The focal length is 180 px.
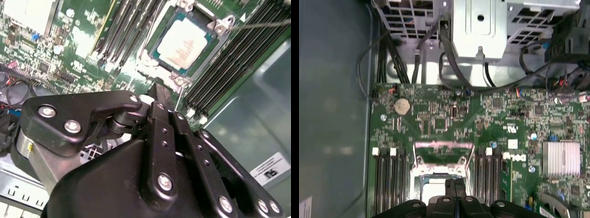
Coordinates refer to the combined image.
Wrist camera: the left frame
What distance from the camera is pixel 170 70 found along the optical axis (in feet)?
0.710

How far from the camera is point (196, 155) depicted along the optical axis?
8.6 cm

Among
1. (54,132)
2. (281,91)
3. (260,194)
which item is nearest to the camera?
(54,132)

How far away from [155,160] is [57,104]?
0.048 m

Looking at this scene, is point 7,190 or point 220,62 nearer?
point 220,62

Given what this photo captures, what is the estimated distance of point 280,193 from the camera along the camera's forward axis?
0.415 feet

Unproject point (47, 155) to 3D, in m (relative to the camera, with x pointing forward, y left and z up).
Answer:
(0.067, 0.036, -0.018)

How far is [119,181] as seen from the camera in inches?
2.47

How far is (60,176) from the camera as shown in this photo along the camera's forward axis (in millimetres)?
62

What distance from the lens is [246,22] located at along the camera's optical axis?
186 millimetres

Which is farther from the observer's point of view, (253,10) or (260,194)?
(253,10)

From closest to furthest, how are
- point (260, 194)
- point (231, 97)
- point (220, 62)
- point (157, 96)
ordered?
point (260, 194), point (157, 96), point (220, 62), point (231, 97)

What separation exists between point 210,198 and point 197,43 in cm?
16.7

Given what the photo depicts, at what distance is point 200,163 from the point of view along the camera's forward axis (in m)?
0.081

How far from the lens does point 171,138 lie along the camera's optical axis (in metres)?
0.091

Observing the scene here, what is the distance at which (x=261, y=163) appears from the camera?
0.150m

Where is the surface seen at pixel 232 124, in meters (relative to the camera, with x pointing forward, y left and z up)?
(0.206, -0.100, -0.019)

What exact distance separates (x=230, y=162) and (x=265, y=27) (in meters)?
0.162

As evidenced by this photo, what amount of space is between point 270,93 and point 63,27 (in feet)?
0.764

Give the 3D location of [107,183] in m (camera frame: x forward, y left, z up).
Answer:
(0.060, 0.012, -0.025)

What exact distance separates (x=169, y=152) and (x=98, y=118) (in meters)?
0.040

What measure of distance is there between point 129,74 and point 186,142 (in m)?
0.148
